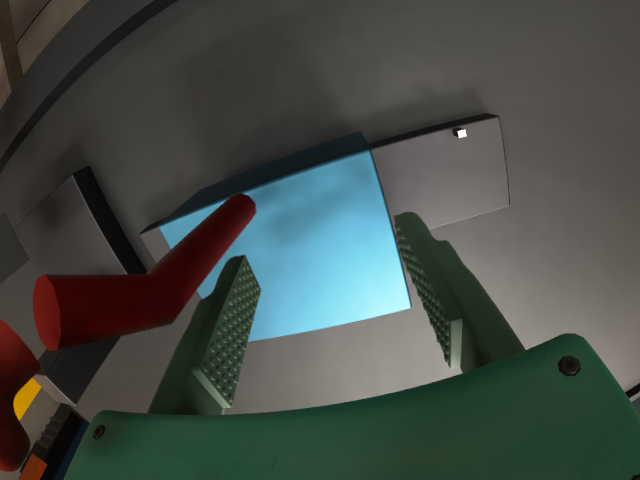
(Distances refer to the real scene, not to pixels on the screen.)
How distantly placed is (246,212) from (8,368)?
0.114 m

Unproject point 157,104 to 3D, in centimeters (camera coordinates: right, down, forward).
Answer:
(-14.5, -12.1, 22.3)

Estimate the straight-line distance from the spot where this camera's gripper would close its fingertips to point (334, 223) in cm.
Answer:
2.5

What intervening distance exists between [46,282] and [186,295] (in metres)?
0.043

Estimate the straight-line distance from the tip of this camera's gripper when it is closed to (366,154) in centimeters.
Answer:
5.2

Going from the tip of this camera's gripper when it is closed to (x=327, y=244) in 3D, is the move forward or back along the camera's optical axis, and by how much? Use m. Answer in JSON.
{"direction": "forward", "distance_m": 0.027}

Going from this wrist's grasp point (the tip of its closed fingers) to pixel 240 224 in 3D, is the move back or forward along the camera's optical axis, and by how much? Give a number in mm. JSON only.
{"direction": "back", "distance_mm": 19}

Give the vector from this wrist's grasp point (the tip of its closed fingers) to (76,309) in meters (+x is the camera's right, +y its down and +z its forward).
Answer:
(-0.049, 0.009, -0.102)

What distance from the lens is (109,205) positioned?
0.274 meters

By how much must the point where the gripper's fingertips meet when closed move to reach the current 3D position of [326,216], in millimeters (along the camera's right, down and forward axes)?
(2, -17, 19)

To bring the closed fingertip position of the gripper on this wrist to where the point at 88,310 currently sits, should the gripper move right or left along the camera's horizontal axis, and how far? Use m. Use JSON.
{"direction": "left", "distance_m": 0.048}

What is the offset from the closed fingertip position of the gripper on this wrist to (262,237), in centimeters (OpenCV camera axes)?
(-3.5, -0.6, 2.8)

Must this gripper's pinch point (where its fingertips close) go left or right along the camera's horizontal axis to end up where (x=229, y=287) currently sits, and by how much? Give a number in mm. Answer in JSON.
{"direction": "left", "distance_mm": 38}

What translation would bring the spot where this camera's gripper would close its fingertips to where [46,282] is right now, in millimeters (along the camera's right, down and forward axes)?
(-56, 4, -104)

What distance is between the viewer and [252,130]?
233 mm

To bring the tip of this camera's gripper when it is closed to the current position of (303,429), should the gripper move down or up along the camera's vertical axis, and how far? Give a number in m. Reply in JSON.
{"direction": "down", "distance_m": 0.026}

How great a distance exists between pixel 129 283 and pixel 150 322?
0.47 inches

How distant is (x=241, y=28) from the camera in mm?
192

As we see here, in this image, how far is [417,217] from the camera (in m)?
0.123

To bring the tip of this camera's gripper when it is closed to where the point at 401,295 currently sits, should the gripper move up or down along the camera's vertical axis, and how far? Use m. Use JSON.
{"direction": "down", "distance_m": 0.031}
